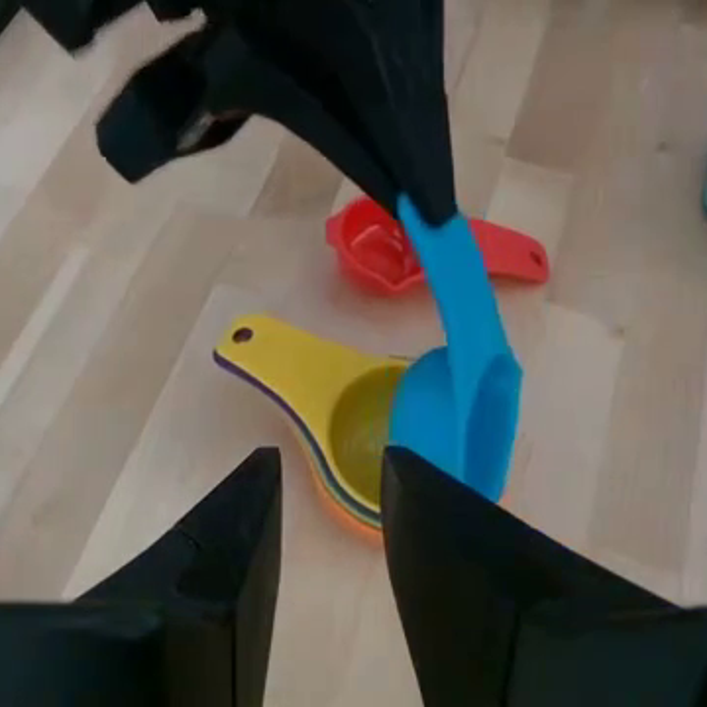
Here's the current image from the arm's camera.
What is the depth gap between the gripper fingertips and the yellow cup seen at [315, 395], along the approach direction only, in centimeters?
16.5 cm
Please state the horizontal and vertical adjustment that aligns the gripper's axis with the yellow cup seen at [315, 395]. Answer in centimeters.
right: 1.0 cm; down: 5.6 cm
